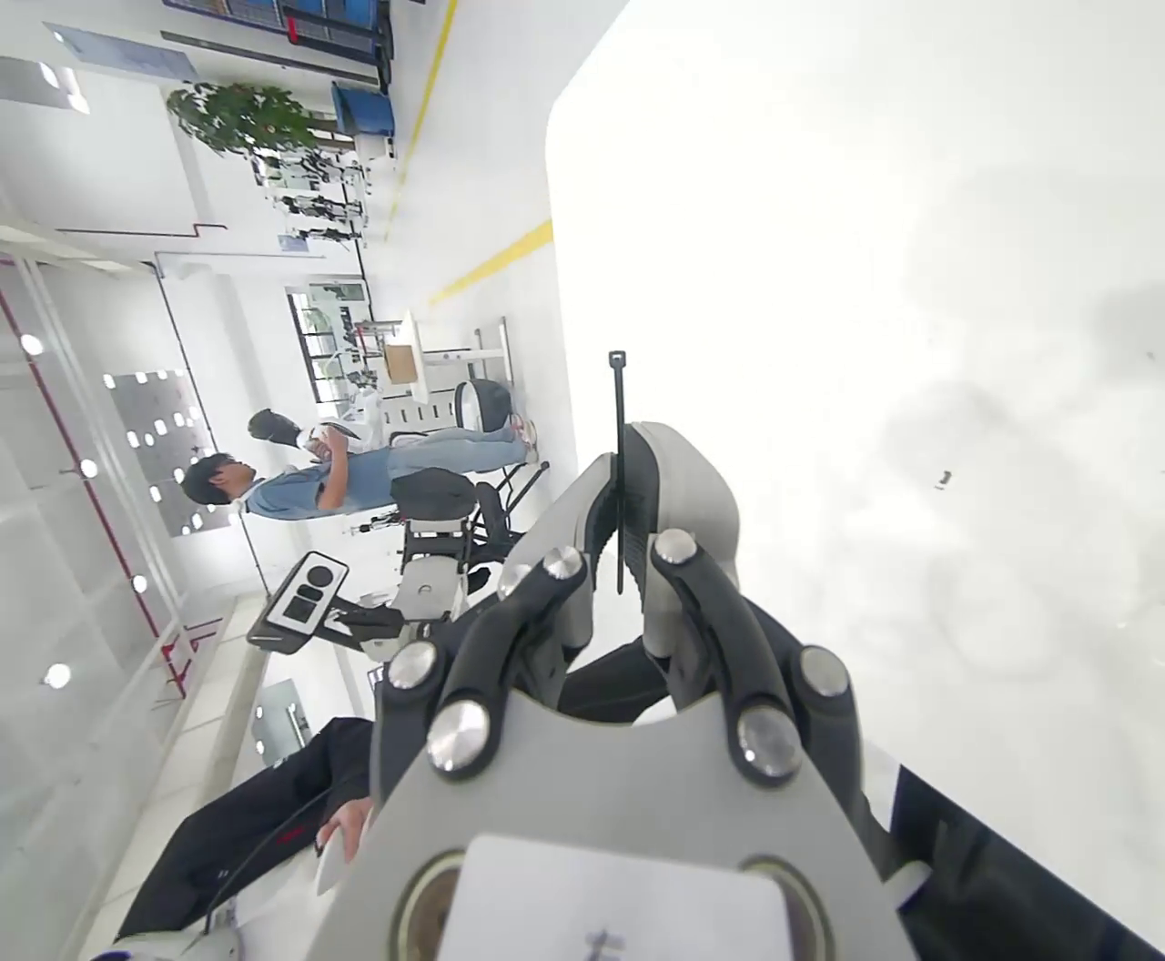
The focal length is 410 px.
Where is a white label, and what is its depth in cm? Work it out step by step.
Pixel: (528, 899)
Endpoints: (455, 898), (783, 898)
Span in the image = 783 − 455 = 328 px
Actual span ≈ 3.5 cm
Depth = focal length × actual span ÷ span in the image = 410 × 3.5 ÷ 328 = 4.4 cm
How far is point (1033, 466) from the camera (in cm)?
19.2
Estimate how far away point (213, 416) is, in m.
5.113
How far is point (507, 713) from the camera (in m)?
0.062
